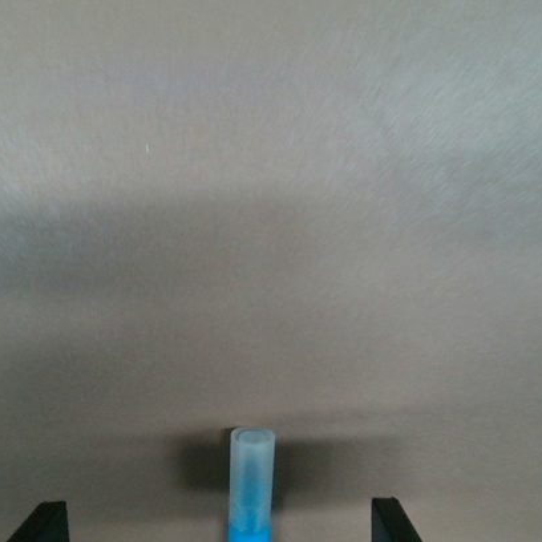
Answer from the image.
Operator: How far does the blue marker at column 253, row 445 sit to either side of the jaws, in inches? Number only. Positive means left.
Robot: -0.4
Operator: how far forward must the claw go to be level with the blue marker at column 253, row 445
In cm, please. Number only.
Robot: 1.9
